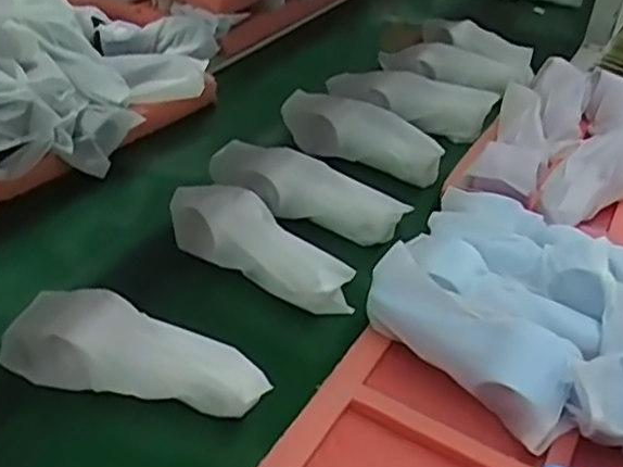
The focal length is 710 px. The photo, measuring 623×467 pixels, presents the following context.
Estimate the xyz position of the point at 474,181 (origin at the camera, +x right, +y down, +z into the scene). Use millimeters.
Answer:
(160, -50, 692)

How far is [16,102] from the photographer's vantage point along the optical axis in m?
0.65

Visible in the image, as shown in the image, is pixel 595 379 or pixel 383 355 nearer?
pixel 595 379

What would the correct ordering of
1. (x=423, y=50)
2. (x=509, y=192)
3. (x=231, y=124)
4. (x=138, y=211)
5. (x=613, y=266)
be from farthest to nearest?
(x=231, y=124), (x=423, y=50), (x=138, y=211), (x=509, y=192), (x=613, y=266)

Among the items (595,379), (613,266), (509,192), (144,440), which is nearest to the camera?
(595,379)

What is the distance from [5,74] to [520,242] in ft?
1.60

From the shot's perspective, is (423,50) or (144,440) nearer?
(144,440)

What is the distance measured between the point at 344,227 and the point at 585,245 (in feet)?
0.74

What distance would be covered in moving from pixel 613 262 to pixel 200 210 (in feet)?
1.17

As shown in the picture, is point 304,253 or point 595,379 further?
point 304,253

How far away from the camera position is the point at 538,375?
484mm

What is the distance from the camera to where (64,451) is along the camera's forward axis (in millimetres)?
518

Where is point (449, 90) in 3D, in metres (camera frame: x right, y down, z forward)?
(0.171, -0.176, 0.874)

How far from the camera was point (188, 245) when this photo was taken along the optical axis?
25.73 inches

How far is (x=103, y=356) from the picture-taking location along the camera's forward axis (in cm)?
50.5

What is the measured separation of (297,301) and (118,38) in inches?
17.12

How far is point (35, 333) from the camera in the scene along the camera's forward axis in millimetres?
520

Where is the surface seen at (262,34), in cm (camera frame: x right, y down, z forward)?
(-7.1, -28.7, 103.4)

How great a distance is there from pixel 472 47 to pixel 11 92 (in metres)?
0.61

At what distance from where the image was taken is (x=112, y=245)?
2.628ft

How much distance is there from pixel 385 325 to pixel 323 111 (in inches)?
12.70

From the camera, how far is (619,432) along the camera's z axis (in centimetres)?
45.1

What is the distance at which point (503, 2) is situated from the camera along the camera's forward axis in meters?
1.36
